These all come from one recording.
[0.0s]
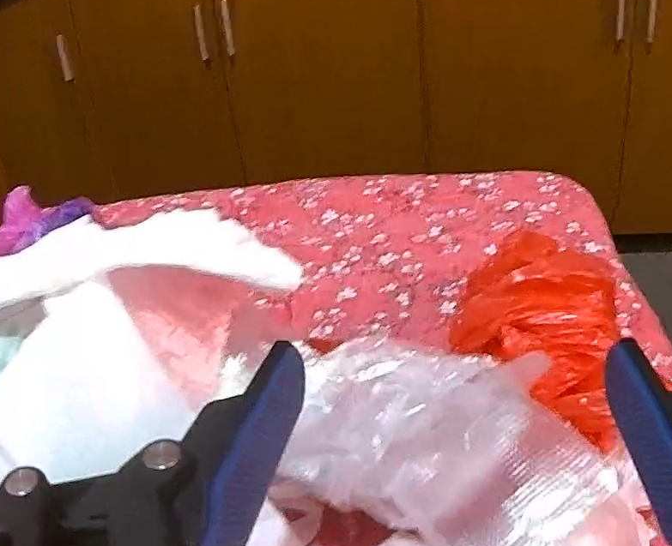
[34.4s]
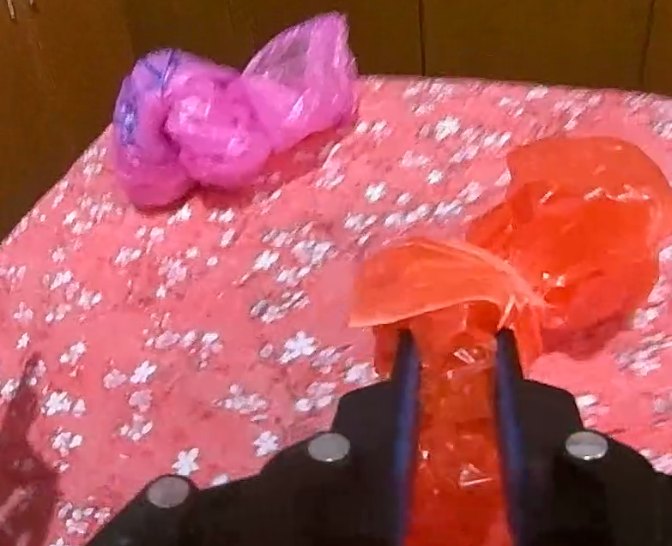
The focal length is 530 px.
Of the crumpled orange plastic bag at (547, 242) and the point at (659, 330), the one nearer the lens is the crumpled orange plastic bag at (547, 242).
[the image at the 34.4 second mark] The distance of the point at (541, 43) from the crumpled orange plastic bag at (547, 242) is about 31.1 inches.
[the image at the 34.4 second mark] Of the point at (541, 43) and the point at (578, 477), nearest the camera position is the point at (578, 477).
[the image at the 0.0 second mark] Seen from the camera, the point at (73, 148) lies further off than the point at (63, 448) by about 40.9 inches.
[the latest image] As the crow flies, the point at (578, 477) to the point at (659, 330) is 4.6 inches.
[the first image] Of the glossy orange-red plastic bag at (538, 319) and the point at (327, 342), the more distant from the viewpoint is the point at (327, 342).
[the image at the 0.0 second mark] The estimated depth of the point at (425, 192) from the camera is 15.5 inches.
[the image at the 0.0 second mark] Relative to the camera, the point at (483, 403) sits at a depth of 5.2 inches.
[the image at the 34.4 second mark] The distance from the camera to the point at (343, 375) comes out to 6.9 inches.
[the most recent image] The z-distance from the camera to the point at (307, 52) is 9.6 inches.
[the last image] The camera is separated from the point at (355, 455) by 3.2 inches.
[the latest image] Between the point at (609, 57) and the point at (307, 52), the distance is 27.4 inches.
